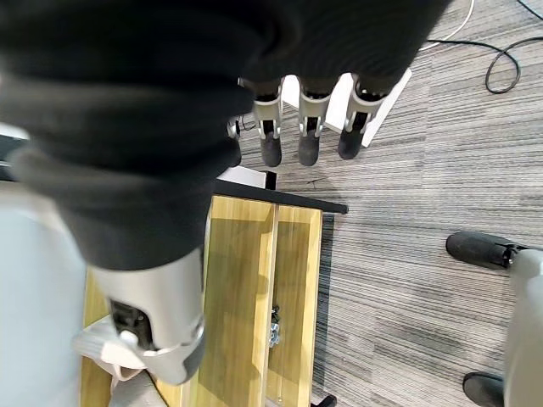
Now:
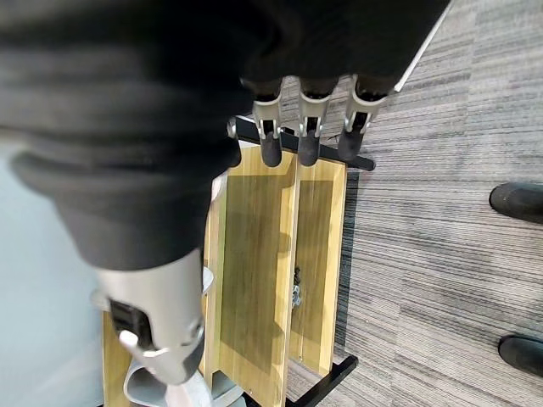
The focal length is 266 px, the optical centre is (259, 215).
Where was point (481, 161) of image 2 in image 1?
[437, 211]
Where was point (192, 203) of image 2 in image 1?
on the gripper
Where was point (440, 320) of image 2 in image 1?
[411, 358]
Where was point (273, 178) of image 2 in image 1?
[253, 223]
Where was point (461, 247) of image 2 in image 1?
[425, 288]
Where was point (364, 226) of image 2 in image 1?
[339, 265]
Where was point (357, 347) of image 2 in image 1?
[335, 386]
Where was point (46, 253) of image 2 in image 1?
[31, 295]
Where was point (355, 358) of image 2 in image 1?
[334, 397]
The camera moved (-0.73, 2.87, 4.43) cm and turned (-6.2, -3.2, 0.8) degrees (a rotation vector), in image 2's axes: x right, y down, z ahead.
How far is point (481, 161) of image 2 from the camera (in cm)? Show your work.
Same point in image 1: (437, 211)
Lens distortion: small
With the camera's turn undone = (437, 211) rotated by (6.2, 3.2, -0.8) degrees = (461, 179)
Disparity in x = 461 - 481 = -20 px
Pixels from centre = 461 - 259 = 202 px
Depth = (focal length * move right - pixels from centre * move ahead) / disparity = (266 * (-0.73) - 202 * 4.43) / (-20) = (-194.18 - 894.86) / (-20) = -1089.04 / (-20) = 54.5 cm
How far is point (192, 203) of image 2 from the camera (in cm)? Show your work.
Same point in image 1: it moves with the camera, so can't triangulate
Depth ~ 6.0 cm
